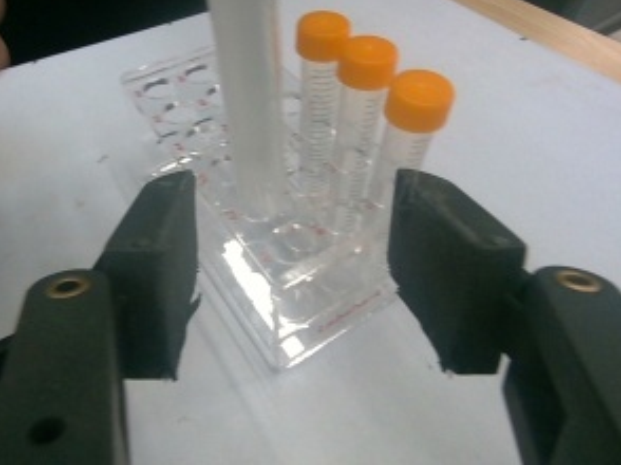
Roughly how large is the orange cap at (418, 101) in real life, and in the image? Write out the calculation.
Physical size ≈ 2.0 cm
Endpoints: (412, 129), (427, 70)
Size in the image = √((427 - 412)² + (129 - 70)²) = 61 px
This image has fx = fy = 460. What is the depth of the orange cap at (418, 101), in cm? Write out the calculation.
Depth = focal length · physical size / size in the image = 460 · 2.0 / 61 = 15.1 cm
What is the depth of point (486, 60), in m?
0.38
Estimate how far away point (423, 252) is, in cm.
9.1
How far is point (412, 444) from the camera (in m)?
0.19
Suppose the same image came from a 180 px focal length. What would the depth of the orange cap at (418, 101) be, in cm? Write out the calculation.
Depth = focal length · physical size / size in the image = 180 · 2.0 / 61 = 5.9 cm
